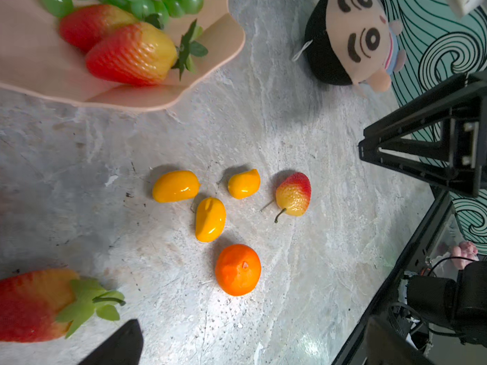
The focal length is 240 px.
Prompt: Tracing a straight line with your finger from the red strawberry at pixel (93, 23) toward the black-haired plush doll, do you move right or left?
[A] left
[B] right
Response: B

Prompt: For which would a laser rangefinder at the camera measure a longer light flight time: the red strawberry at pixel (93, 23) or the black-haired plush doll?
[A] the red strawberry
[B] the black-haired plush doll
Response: B

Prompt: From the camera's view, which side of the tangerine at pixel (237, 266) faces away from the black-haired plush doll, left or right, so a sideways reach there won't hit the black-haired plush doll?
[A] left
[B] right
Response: A

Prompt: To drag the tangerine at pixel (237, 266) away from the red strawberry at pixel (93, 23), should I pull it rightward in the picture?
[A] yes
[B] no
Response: A

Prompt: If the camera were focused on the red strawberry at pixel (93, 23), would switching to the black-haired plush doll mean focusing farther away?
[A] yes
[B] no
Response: A

